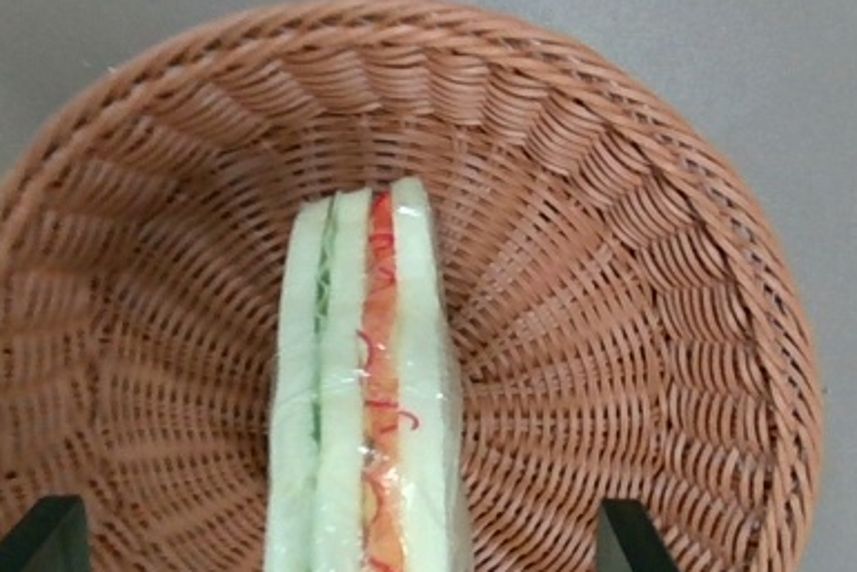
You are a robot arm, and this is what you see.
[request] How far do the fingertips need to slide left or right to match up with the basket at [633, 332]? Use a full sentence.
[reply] To be in line with the basket at [633, 332], the fingertips should slide 9.4 centimeters right.
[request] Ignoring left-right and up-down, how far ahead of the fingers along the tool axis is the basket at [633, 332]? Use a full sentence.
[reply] Along where the gripper points, the separation between its tips and the basket at [633, 332] is 15.3 centimeters.
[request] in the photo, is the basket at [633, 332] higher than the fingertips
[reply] Yes.
